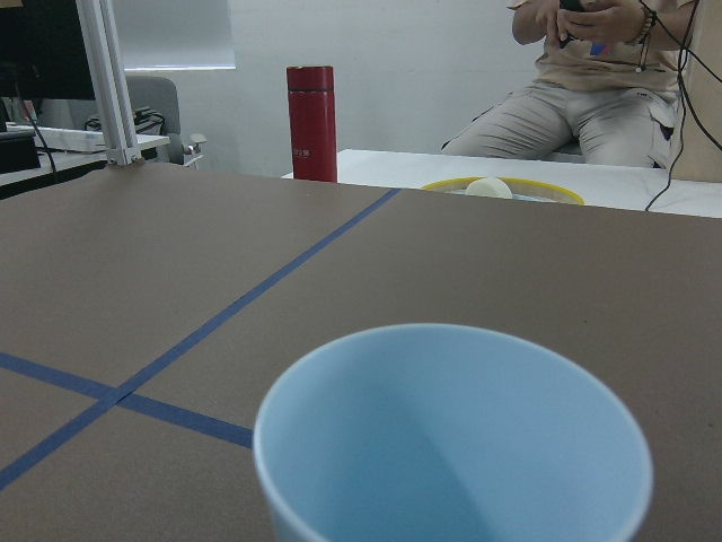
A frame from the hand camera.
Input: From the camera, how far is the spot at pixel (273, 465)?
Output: 0.109 m.
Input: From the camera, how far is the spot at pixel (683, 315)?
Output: 0.316 m.
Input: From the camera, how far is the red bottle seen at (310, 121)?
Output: 0.710 m.
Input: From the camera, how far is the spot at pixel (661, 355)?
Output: 0.278 m.
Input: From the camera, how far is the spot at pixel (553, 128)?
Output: 1.409 m.
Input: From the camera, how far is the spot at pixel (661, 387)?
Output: 0.253 m.
